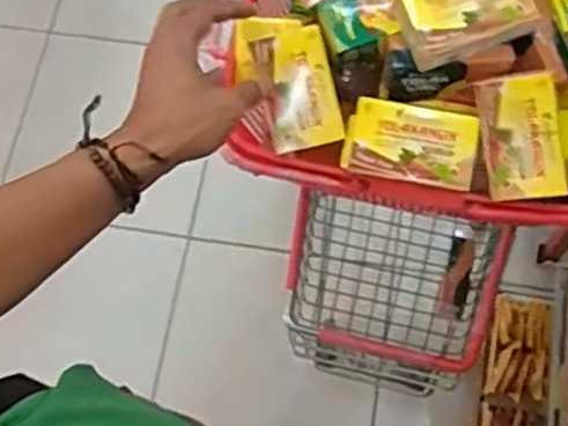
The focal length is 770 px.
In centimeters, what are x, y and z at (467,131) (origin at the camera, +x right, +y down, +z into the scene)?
(15.4, -6.8, 63.0)

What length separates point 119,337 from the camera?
1520mm

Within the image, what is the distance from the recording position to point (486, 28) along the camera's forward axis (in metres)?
0.60

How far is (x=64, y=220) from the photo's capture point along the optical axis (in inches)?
19.90

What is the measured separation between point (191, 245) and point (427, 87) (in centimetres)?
93.5

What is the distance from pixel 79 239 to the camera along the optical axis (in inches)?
20.72

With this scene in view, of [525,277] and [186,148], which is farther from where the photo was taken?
[525,277]

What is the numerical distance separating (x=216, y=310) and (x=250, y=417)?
21.1cm

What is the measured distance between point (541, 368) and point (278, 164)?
0.71 m

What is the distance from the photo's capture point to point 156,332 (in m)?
1.52

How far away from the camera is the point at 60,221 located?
0.51m

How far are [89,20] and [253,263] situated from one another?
678 mm

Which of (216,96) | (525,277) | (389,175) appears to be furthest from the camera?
(525,277)

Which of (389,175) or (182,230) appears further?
(182,230)

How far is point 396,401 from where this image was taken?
4.634 feet

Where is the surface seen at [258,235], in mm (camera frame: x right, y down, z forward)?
(-49, 43, 1510)

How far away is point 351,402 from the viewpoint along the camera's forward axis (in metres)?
1.45

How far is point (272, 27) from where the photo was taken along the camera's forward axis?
0.69m

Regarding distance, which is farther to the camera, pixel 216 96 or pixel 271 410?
pixel 271 410

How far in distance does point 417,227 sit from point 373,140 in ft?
1.76

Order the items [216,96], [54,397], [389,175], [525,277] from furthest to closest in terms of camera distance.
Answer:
[525,277] → [389,175] → [216,96] → [54,397]

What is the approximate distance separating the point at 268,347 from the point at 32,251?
104.6cm

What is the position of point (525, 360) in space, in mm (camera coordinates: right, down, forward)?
(383, 233, 1201)
